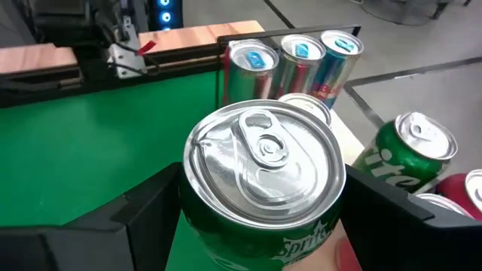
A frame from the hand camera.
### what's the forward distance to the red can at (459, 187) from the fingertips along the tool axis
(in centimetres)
~7.8 centimetres

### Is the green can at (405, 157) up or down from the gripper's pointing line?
Down

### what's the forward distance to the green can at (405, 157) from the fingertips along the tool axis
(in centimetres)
~10.6 centimetres

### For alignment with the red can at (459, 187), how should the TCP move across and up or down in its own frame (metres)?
0.174 metres to the right; 0.058 metres down

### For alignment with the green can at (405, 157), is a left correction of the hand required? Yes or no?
No

